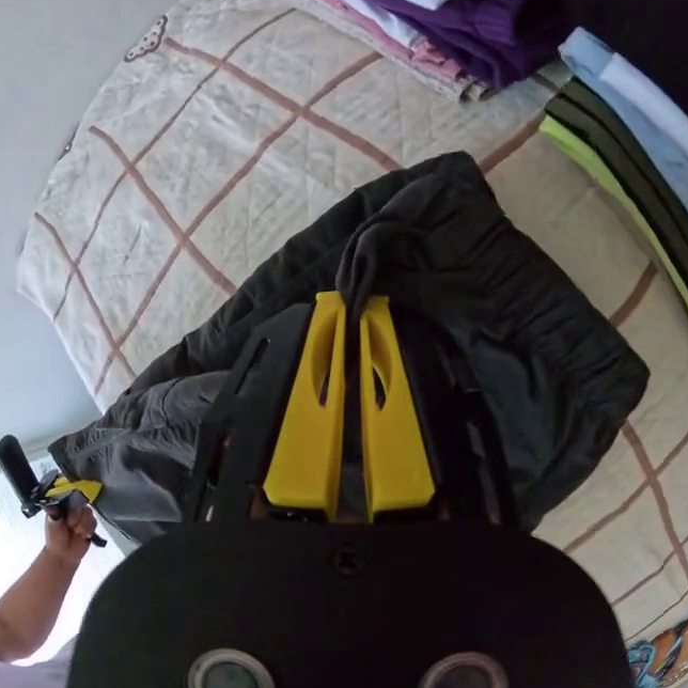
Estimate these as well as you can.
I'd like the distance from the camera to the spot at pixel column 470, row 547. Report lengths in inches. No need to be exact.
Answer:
Roughly 2 inches.
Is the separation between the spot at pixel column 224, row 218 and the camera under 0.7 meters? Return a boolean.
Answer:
True
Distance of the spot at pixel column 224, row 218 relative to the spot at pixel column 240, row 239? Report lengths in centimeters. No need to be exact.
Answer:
Roughly 4 centimeters.
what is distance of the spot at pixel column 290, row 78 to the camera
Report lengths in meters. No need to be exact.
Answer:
Roughly 0.29 meters.
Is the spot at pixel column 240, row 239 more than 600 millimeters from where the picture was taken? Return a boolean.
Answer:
False
